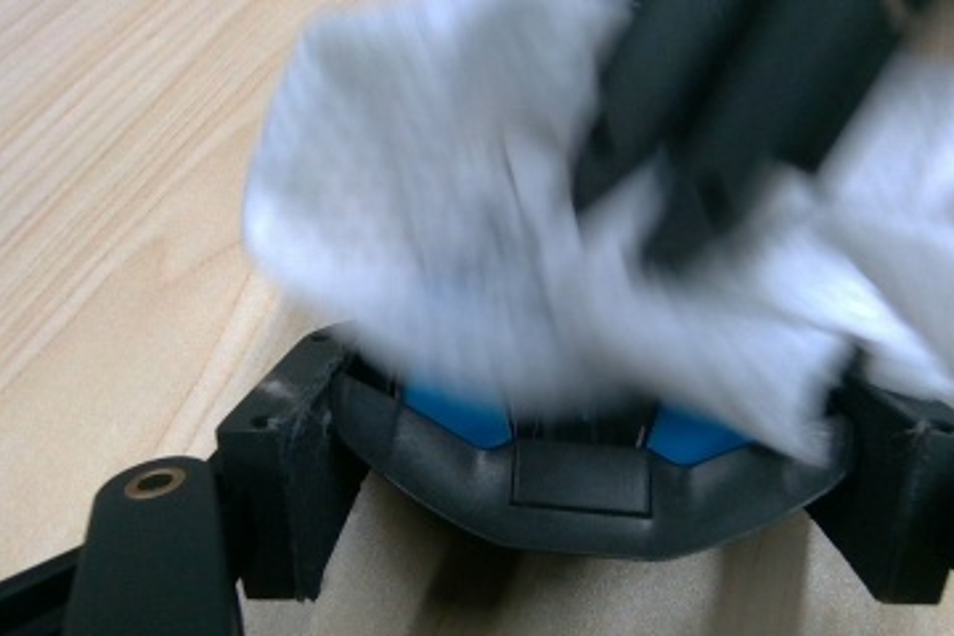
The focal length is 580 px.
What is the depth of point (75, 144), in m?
0.150
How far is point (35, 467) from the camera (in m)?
0.109
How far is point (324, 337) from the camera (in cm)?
8.6
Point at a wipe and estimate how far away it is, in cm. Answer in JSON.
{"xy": [483, 239], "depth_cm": 7.3}
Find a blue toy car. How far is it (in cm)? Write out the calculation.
Location: (459, 414)
Edge pixels: (338, 436), (796, 509)
Size in the image = √((796 - 338)² + (509 - 436)²) = 464 px
Physical size ≈ 5.4 cm
Depth = focal length × physical size / size in the image = 580 × 5.4 / 464 = 6.8 cm
